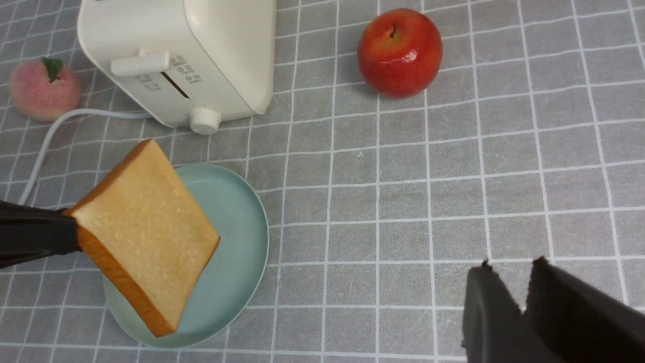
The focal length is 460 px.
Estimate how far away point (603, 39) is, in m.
0.424
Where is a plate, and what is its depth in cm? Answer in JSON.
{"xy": [237, 237], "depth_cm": 46.3}
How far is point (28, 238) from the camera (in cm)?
28.7
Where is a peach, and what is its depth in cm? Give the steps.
Pixel: (43, 93)
Endpoints: (38, 59), (52, 121)
Apparent size = √((52 − 38)² + (121 − 59)²) = 64 px
Physical size ≈ 7.5 cm
Distance = focal length × physical size / apparent size = 460 × 7.5 / 64 = 53.9 cm
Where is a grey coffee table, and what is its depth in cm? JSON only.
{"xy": [453, 201], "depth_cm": 41.1}
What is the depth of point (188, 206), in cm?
40.4
